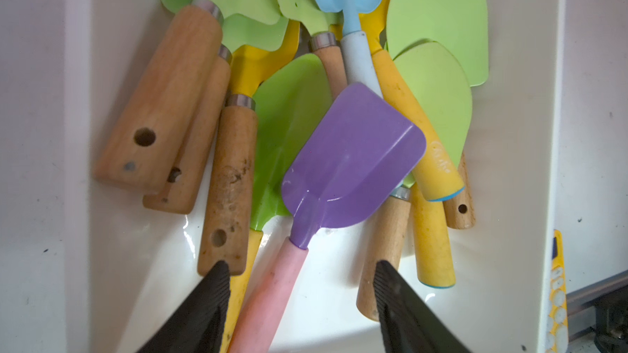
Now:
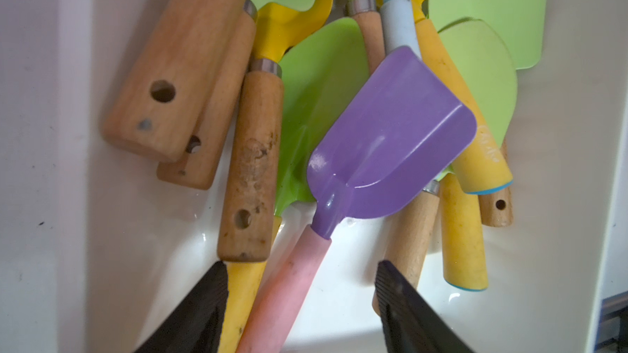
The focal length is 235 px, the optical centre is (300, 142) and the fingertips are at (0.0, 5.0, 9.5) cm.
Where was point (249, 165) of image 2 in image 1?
[225, 189]
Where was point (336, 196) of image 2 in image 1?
[310, 210]
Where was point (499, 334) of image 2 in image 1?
[471, 327]
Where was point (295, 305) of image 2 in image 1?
[278, 311]
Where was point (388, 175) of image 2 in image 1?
[355, 188]
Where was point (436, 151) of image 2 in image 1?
[395, 166]
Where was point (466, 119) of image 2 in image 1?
[417, 137]
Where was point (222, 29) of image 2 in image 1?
[197, 77]
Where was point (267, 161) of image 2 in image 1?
[241, 185]
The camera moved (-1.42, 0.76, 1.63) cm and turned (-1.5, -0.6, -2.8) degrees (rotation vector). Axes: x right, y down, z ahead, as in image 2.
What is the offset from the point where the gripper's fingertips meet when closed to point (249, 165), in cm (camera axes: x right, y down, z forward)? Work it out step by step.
In image 1: (225, 189)
Lens distortion: small
Corrected for the turn = (225, 189) rotated by (1.5, 0.6, 2.8) degrees = (226, 179)
Parallax in x = 226 − 249 = -23 px
Pixels from centre = 226 − 300 = -74 px
Depth = (focal length × move right − pixels from centre × move ahead) ÷ parallax = (235 × (-1.42) − (-74) × 1.63) ÷ (-23) = (-333.7 − (-120.62)) ÷ (-23) = -213.08 ÷ (-23) = 9.3 cm
Right of the camera = (x − centre x) × depth ÷ focal length = (249 − 300) × 9.3 ÷ 235 = -2.0 cm
Down from the camera = (y − centre y) × depth ÷ focal length = (165 − 142) × 9.3 ÷ 235 = 0.9 cm
Offset = (right, down, depth) − fingertips = (-2.0, 0.9, 9.3) − (0.0, 5.0, 9.5) = (-2.0, -4.1, -0.2) cm
Between the fingers? no
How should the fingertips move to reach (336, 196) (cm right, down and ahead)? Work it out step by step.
In image 1: (310, 210)
Lens distortion: small
Corrected for the turn = (310, 210) rotated by (1.5, 0.6, 2.8) degrees = (309, 204)
Parallax in x = 309 − 336 = -27 px
Pixels from centre = 309 − 300 = 9 px
Depth = (focal length × move right − pixels from centre × move ahead) ÷ parallax = (235 × (-1.42) − 9 × 1.63) ÷ (-27) = (-333.7 − 14.67) ÷ (-27) = -348.37 ÷ (-27) = 12.9 cm
Right of the camera ≈ 2.0 cm
Down from the camera ≈ 2.8 cm
Offset = (right, down, depth) − fingertips = (2.0, 2.8, 12.9) − (0.0, 5.0, 9.5) = (2.0, -2.2, 3.4) cm
Between the fingers? no
